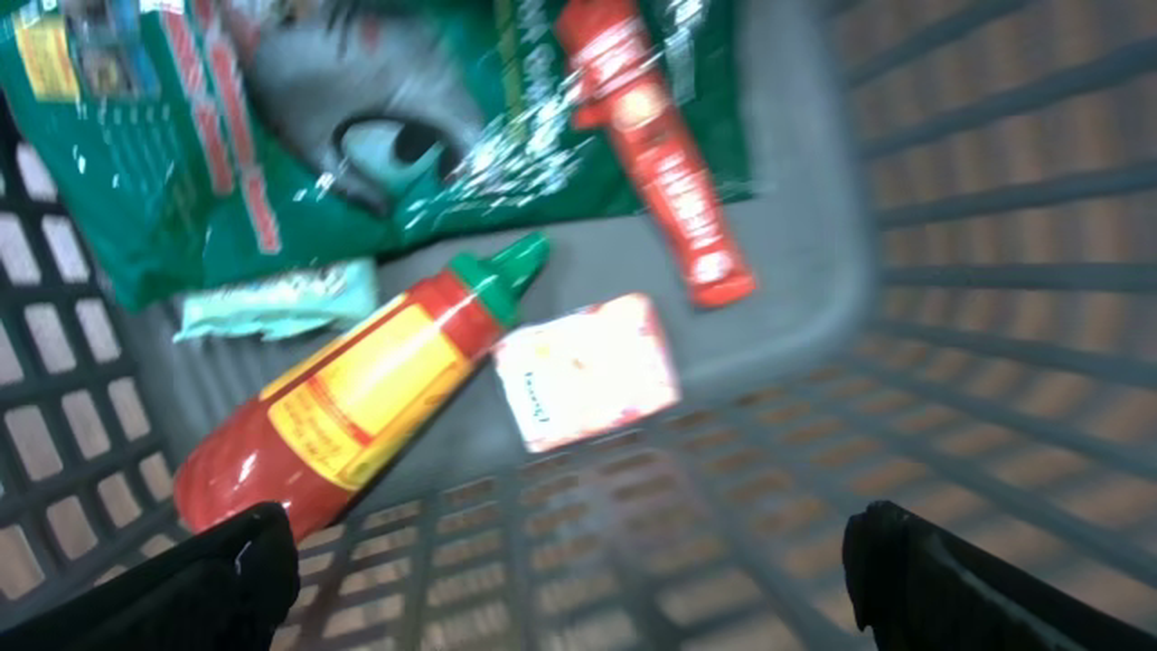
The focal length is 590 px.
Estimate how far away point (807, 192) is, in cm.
29.8
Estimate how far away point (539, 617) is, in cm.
17.4
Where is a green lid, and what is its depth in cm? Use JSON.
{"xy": [496, 277], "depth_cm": 25.1}
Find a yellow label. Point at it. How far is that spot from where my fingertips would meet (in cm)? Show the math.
Where the fingertips would meet: pixel (573, 534), depth ≈ 9.5 cm
Yellow label: pixel (348, 416), depth ≈ 23.0 cm
Ahead = object depth − fingertip depth = 23.0 − 9.5 = 13.5 cm
Right of the fingertips ≈ -9.0 cm
Down from the fingertips ≈ 0.2 cm
Distance = √(ahead² + right² + down²) = √(13.5² + (-9.0)² + 0.2²) = 16.2 cm
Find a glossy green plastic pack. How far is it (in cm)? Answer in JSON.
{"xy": [272, 136], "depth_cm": 21.8}
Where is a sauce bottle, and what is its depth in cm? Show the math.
Location: (308, 442)
Opposite edges: (331, 344), (412, 431)
Size in the image = √((412 − 331)² + (431 − 344)²) = 119 px
Actual size ≈ 4.8 cm
Distance from the camera = focal length × actual size ÷ size in the image = 590 × 4.8 ÷ 119 = 23.8 cm
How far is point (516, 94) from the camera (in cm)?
26.1
